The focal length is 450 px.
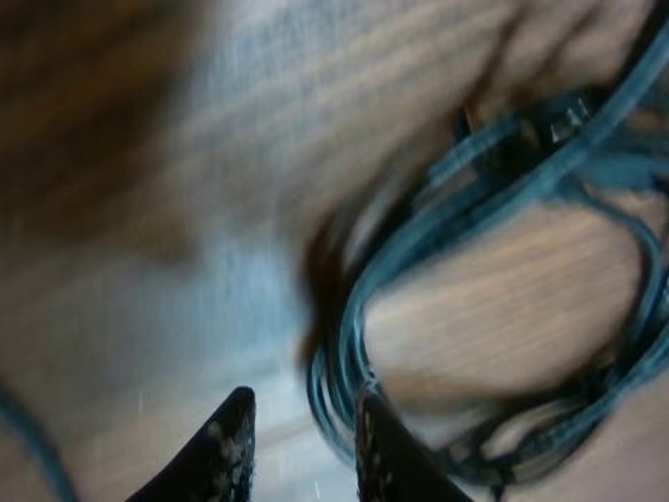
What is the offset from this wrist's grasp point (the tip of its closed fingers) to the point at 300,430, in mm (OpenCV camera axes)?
(-6, 26, 57)

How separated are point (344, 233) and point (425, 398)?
0.08 m

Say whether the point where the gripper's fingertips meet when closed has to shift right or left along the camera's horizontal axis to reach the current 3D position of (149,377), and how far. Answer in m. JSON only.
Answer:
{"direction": "left", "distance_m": 0.043}

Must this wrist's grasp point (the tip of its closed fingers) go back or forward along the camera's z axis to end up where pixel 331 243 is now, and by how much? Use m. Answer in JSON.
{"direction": "forward", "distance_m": 0.021}

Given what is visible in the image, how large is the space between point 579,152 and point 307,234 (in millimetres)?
74

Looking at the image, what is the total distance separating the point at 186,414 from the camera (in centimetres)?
12.9

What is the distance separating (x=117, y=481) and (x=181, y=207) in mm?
94

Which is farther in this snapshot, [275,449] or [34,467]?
[275,449]

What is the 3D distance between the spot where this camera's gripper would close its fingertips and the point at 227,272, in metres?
0.04

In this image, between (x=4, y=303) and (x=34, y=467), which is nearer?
(x=4, y=303)

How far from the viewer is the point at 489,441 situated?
20.1 centimetres

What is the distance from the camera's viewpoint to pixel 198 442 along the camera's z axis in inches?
2.66

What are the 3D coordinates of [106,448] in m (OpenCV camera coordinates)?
(-0.065, 0.056, 0.125)

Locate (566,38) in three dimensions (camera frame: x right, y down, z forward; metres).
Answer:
(0.056, -0.051, 0.111)

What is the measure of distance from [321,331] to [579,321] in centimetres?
10.9

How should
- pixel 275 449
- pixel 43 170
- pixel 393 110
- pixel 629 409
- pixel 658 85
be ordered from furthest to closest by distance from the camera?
pixel 629 409, pixel 275 449, pixel 658 85, pixel 393 110, pixel 43 170

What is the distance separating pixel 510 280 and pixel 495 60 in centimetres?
7.3

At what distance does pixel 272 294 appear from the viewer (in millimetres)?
118

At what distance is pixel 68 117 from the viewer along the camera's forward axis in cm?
8.0

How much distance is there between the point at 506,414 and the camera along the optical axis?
7.71 inches

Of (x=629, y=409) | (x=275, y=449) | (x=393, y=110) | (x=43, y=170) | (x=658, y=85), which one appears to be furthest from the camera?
(x=629, y=409)

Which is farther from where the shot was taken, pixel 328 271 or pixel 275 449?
pixel 275 449

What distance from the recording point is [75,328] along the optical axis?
0.336 ft

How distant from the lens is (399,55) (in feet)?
0.32

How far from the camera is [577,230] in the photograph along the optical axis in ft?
0.49

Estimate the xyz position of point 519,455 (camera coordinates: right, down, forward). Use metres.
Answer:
(0.085, 0.094, 0.211)

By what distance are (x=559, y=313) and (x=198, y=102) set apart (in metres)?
0.15
